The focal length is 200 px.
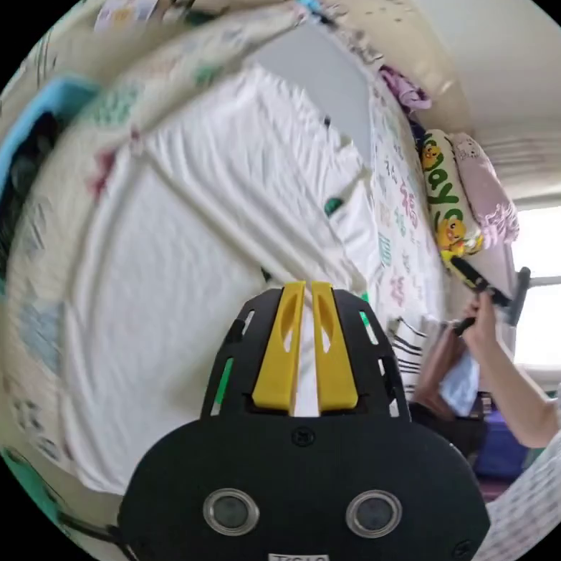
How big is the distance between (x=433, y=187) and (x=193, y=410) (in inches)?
51.27

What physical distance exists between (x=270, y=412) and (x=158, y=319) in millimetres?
153

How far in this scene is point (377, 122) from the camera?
55.9 cm

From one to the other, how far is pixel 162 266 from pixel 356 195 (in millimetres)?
364

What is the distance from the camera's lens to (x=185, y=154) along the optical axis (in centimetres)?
18.9

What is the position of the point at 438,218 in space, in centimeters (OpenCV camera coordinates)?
(82.2, -33.2, 81.4)

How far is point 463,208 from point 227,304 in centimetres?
113.8

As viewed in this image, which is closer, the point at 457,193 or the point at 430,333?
the point at 430,333

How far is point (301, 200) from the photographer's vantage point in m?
0.282

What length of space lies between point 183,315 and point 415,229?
30.92 inches

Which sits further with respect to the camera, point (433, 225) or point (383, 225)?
point (433, 225)

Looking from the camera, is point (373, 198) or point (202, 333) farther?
point (373, 198)

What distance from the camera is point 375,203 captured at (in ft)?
1.472

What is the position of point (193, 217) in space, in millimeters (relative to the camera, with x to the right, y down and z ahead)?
(-90, -63, 190)

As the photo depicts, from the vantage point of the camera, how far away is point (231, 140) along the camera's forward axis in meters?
0.222

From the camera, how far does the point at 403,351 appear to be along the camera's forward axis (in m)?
0.470

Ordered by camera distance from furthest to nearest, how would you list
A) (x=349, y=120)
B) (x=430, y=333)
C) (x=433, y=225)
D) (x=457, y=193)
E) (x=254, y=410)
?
(x=433, y=225)
(x=457, y=193)
(x=430, y=333)
(x=349, y=120)
(x=254, y=410)

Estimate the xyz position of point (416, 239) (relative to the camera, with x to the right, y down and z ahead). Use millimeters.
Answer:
(507, -155, 634)

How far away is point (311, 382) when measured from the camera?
274mm

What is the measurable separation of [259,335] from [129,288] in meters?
0.148

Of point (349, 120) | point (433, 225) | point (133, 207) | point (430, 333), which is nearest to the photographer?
point (133, 207)

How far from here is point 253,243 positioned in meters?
0.224

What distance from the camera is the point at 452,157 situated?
74.6cm
